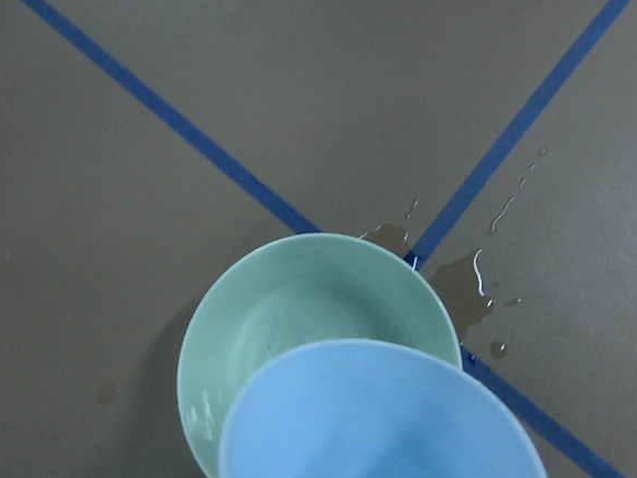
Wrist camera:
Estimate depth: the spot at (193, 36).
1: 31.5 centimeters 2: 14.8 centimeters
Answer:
1
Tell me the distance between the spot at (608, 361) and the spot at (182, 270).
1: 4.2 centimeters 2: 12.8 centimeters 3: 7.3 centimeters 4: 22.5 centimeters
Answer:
4
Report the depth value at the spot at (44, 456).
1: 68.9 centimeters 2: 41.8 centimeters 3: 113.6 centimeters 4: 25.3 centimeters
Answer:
4
